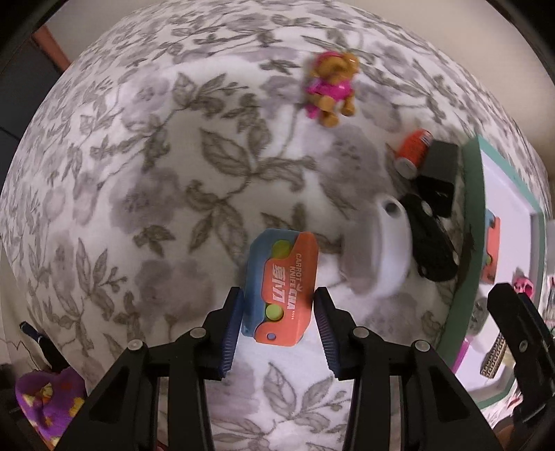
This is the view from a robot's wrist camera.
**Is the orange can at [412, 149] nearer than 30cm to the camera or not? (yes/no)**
Yes.

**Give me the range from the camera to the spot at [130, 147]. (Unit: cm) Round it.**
15cm.

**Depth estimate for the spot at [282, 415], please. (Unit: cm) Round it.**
13cm.

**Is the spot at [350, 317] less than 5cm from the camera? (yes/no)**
No.

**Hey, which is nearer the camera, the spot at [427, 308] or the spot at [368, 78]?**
The spot at [427, 308].

